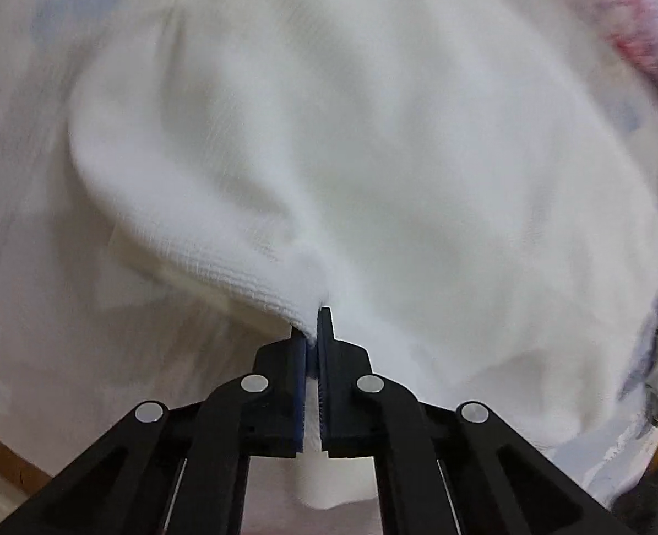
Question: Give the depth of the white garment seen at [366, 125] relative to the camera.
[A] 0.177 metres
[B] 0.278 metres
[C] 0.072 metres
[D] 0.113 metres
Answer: [A] 0.177 metres

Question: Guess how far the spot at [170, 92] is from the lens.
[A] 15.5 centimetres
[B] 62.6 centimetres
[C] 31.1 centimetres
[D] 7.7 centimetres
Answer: [A] 15.5 centimetres

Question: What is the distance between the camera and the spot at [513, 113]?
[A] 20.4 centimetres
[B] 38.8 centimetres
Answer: [A] 20.4 centimetres

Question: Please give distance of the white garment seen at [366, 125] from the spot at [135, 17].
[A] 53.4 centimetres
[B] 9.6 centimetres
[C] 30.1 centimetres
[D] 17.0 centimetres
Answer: [D] 17.0 centimetres

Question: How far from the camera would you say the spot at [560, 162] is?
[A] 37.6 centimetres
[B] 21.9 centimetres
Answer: [B] 21.9 centimetres

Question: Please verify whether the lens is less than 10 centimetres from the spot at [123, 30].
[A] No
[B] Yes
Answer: [A] No

